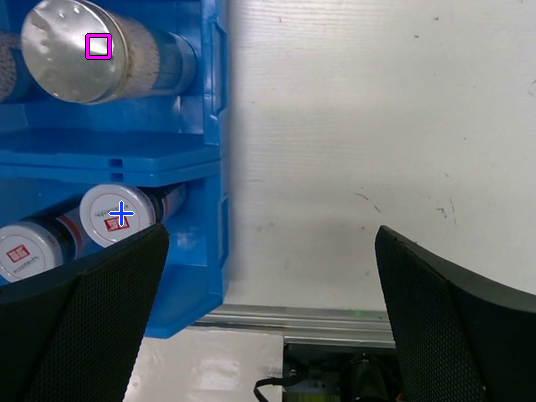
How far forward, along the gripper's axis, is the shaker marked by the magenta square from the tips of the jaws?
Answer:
0.106m
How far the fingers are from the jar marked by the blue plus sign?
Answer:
0.188m
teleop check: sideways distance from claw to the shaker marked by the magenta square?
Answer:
left: 0.100m
